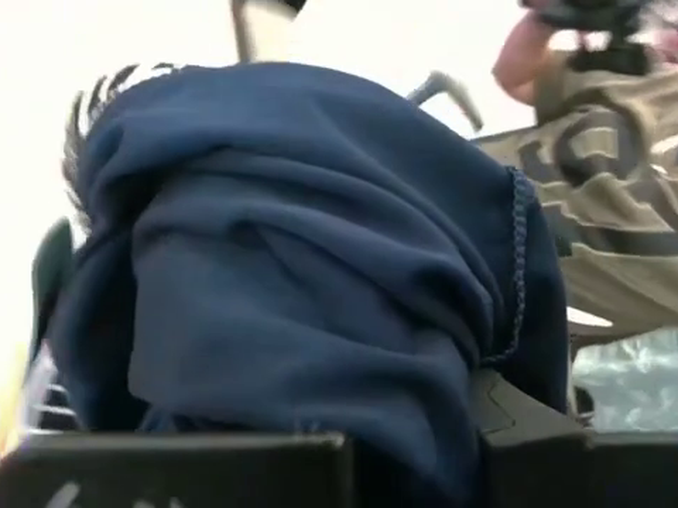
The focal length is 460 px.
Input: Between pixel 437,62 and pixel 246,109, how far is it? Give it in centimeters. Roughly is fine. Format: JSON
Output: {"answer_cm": 87}
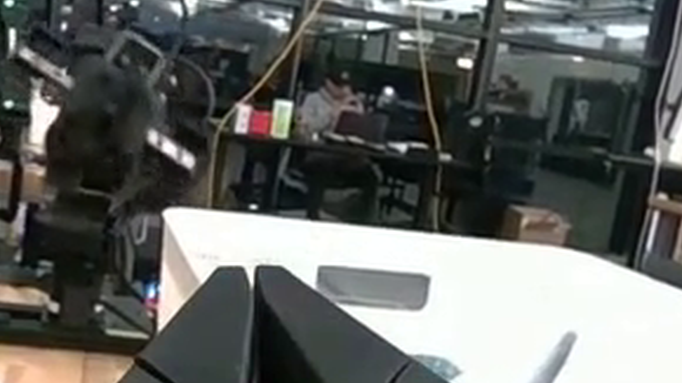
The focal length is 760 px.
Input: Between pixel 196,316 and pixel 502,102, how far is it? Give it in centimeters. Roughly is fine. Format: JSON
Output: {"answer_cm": 534}
